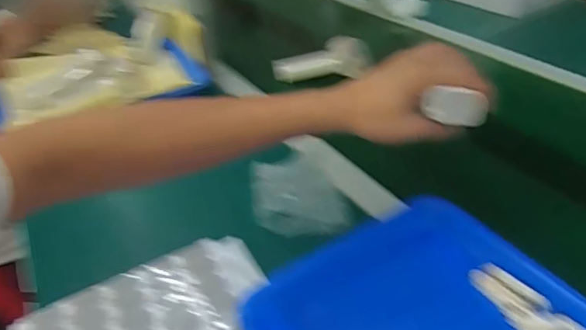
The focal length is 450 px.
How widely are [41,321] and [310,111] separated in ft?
1.068

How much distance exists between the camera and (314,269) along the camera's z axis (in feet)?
1.412

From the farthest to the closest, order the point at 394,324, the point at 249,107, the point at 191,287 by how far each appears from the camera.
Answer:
1. the point at 191,287
2. the point at 394,324
3. the point at 249,107

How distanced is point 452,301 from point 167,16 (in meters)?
0.742

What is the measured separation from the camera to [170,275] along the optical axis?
0.470m

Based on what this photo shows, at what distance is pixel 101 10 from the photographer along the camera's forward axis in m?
1.208

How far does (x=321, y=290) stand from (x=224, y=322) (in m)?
0.093

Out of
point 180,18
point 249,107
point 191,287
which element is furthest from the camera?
point 180,18

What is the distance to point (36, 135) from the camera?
1.041ft

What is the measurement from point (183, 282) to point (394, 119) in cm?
26.5

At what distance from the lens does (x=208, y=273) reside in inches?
18.36

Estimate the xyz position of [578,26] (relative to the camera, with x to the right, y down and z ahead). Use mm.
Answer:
(538, -261, 840)

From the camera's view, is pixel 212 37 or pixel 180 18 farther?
pixel 212 37

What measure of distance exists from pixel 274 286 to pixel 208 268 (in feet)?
0.276

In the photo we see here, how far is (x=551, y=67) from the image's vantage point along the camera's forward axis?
77.4cm

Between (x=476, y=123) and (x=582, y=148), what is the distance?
355mm

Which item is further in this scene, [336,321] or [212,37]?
[212,37]

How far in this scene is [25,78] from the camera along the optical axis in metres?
0.821

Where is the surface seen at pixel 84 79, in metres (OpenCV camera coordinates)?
(-0.360, -0.147, 0.787)

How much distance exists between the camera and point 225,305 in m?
0.431

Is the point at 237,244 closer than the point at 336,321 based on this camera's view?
No

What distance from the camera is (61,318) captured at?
438 mm

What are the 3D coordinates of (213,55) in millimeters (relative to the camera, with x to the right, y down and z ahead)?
(-177, -243, 1008)
